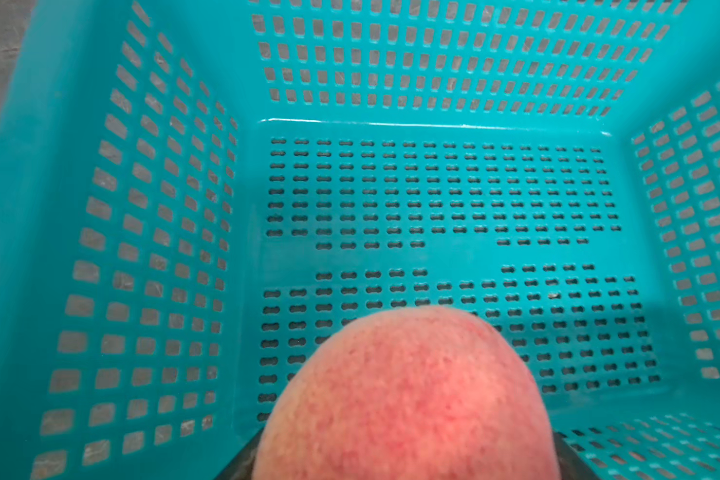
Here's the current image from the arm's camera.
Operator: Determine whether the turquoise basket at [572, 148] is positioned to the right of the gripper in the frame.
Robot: yep
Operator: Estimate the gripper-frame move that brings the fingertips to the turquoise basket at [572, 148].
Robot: 5.3 inches right, 1.6 inches up, 8.0 inches forward
